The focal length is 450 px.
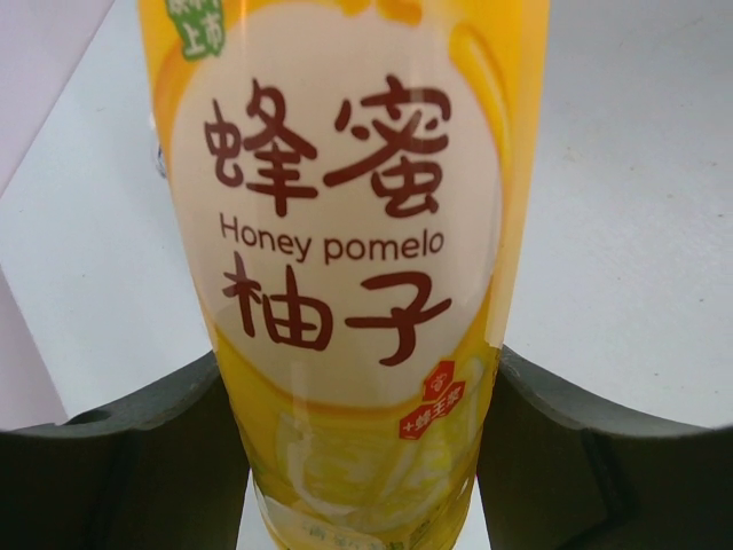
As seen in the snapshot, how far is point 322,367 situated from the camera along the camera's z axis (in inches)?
2.95

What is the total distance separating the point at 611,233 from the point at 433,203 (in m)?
0.27

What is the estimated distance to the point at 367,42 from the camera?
0.174 feet

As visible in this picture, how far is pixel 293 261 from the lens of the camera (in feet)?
0.22

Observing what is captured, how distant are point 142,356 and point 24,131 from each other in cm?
34.8

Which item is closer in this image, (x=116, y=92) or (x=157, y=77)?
(x=157, y=77)

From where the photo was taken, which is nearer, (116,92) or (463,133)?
(463,133)

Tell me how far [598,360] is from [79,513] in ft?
0.99

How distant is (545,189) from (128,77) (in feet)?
1.54

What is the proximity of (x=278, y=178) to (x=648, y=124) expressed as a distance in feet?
0.99

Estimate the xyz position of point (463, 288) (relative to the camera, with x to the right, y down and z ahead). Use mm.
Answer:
(15, 2, 72)

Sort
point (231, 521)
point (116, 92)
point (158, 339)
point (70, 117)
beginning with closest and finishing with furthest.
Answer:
point (231, 521), point (158, 339), point (116, 92), point (70, 117)

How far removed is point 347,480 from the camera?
0.09m

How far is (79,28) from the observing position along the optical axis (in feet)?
1.70

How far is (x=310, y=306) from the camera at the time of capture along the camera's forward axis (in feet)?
0.23

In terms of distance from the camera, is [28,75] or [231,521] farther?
[28,75]

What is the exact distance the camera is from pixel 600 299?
11.44 inches

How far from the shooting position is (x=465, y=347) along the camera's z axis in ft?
0.26

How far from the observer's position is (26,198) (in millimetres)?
586

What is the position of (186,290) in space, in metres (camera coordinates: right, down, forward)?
(-0.188, 0.012, 0.454)

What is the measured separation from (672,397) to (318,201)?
0.977 feet

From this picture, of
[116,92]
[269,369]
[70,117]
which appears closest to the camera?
[269,369]

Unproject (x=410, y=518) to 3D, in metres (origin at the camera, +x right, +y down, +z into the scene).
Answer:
(0.009, 0.053, 0.098)
